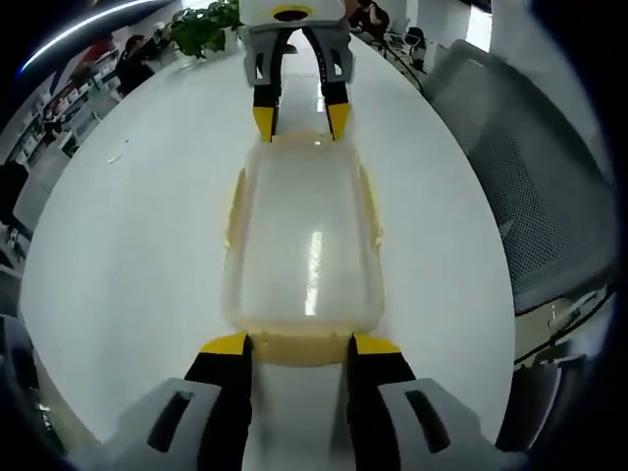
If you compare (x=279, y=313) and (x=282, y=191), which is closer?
(x=279, y=313)

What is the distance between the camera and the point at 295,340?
118mm

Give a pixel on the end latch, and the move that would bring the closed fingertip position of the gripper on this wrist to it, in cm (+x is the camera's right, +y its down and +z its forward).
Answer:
[298, 346], offset (-0.5, 1.7, -0.8)

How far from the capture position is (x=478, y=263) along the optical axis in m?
0.141

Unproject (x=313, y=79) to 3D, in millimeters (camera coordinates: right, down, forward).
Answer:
(6, -288, 299)

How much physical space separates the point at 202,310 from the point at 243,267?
48mm

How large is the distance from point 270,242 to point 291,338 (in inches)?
2.88

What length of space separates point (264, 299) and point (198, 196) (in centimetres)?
12.5

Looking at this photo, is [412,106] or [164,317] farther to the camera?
[412,106]

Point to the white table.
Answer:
(128, 226)

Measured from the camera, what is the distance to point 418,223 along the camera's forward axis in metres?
0.161

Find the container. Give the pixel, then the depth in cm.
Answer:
[302,245], 15.6 cm

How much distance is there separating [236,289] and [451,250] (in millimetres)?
177

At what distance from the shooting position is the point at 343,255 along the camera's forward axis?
15.0 cm

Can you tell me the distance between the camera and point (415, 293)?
0.444ft

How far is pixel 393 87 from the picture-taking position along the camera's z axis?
286 mm

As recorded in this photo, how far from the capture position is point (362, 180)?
0.180 metres

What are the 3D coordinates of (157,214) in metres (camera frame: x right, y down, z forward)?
(-0.166, -0.025, 0.180)

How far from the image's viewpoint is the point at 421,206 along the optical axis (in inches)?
6.61

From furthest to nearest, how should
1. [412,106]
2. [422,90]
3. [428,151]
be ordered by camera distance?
[422,90] > [412,106] > [428,151]
